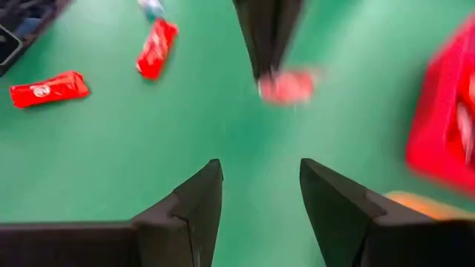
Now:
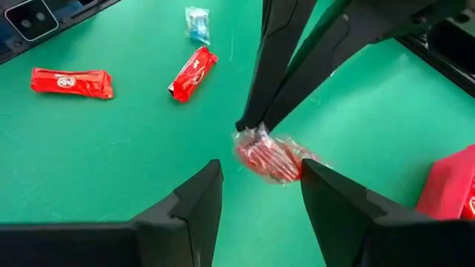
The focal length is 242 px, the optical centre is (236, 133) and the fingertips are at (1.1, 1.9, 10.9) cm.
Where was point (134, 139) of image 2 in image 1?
[119, 125]
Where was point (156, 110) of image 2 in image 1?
[132, 95]
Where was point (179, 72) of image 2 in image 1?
[142, 49]
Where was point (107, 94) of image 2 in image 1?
[83, 92]
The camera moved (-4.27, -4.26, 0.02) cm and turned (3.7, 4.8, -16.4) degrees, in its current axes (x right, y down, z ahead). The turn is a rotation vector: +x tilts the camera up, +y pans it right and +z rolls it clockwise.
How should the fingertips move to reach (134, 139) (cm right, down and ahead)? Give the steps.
Same point in image 1: (119, 125)
Lens distortion: small
Without the rotation = (119, 125) rotated by (-3.7, -4.8, 16.4) degrees = (99, 103)
Disparity in y = 103 − 139 = -36 px
Pixels from centre = 103 − 133 = -30 px
Depth = (focal length × move down − pixels from centre × move ahead) / disparity = (242 × (-4.26) − (-30) × 0.02) / (-36) = (-1030.92 − (-0.6)) / (-36) = -1030.32 / (-36) = 28.6 cm
Right of the camera = (x − centre x) × depth / focal length = (134 − 236) × 28.6 / 242 = -12.1 cm
Down from the camera = (y − centre y) × depth / focal length = (139 − 133) × 28.6 / 242 = 0.7 cm
From the fingertips = (right, down, depth) − fingertips = (-12.1, 0.7, 28.6) − (1.1, 1.9, 10.9) = (-13.2, -1.2, 17.7) cm
Between the fingers? no
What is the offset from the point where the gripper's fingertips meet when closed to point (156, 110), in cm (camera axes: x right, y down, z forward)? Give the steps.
Same point in image 1: (132, 95)
Lens distortion: small
Without the rotation = (132, 95) rotated by (-3.7, -4.8, 16.4) degrees = (122, 78)
Disparity in x = 122 − 156 = -34 px
Pixels from centre = 122 − 236 = -114 px
Depth = (focal length × move right − pixels from centre × move ahead) / disparity = (242 × (-4.27) − (-114) × 0.02) / (-34) = (-1033.34 − (-2.28)) / (-34) = -1031.06 / (-34) = 30.3 cm
Right of the camera = (x − centre x) × depth / focal length = (156 − 236) × 30.3 / 242 = -10.0 cm
Down from the camera = (y − centre y) × depth / focal length = (110 − 133) × 30.3 / 242 = -2.9 cm
From the fingertips = (right, down, depth) − fingertips = (-10.0, -2.9, 30.3) − (1.1, 1.9, 10.9) = (-11.1, -4.8, 19.4) cm
Between the fingers? no
